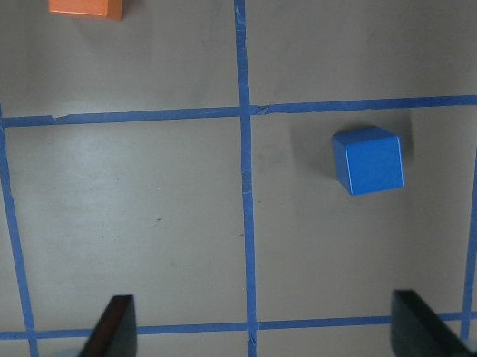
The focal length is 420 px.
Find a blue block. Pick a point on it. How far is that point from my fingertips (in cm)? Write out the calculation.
Where the fingertips would meet: at (261, 305), depth ~ 16.0 cm
Blue block: at (367, 154), depth ~ 37.3 cm
Forward = object depth - fingertip depth = 37.3 - 16.0 = 21.3 cm
Right of the fingertips ~ 10.9 cm
Down from the fingertips ~ -5.4 cm
Distance = sqrt(forward**2 + right**2 + down**2) = sqrt(21.3**2 + 10.9**2 + (-5.4)**2) = 24.5 cm
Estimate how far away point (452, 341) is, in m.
0.111
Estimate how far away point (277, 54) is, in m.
0.403
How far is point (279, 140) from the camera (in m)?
0.421
